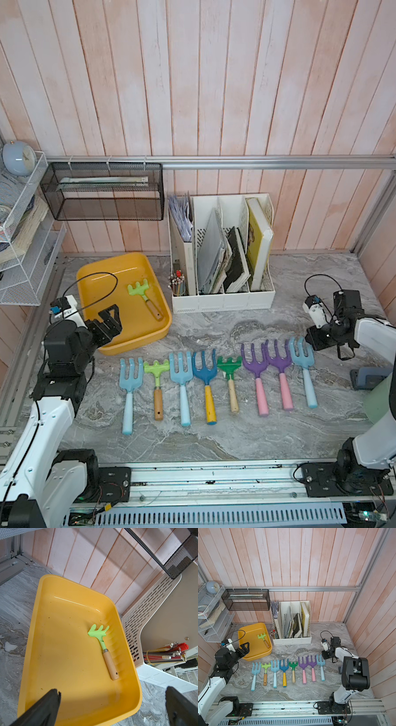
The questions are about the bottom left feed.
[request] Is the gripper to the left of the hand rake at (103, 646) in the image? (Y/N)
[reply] N
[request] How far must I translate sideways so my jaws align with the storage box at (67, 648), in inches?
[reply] left 4.6 inches
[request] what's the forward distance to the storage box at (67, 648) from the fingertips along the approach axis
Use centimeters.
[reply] 18.0 centimeters
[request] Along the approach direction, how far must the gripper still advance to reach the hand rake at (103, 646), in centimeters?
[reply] 23.2 centimeters
